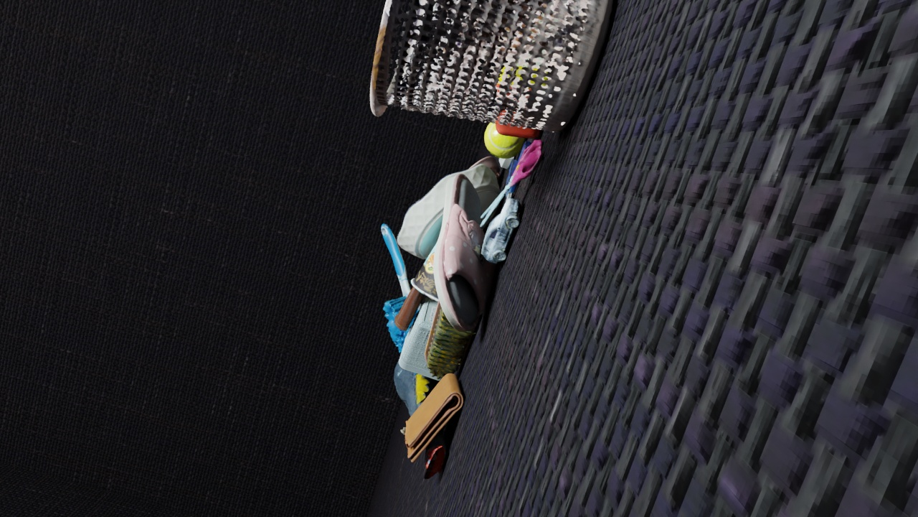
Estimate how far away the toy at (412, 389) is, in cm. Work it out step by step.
Opposite edges: (395, 366), (435, 384)
True size ≈ 9.3 cm
Apparent size = √((435 - 395)² + (384 - 366)²) = 44 px
Focal length ≈ 660 px
Distance from the camera = focal length × true size / apparent size = 660 × 9.3 / 44 = 139.5 cm
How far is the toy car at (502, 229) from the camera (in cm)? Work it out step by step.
Opposite edges: (514, 198), (489, 262)
True size ≈ 8.7 cm
Apparent size = √((514 - 489)² + (262 - 198)²) = 69 px
Distance from the camera = focal length × true size / apparent size = 660 × 8.7 / 69 = 83.2 cm
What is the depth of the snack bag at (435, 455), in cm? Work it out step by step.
Opposite edges: (438, 432), (436, 474)
True size ≈ 5.6 cm
Apparent size = √((438 - 436)² + (474 - 432)²) = 42 px
Distance from the camera = focal length × true size / apparent size = 660 × 5.6 / 42 = 88.0 cm
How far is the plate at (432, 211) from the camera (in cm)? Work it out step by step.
Opposite edges: (400, 247), (494, 170)
True size ≈ 20.8 cm
Apparent size = √((494 - 400)² + (247 - 170)²) = 122 px
Distance from the camera = focal length × true size / apparent size = 660 × 20.8 / 122 = 112.5 cm
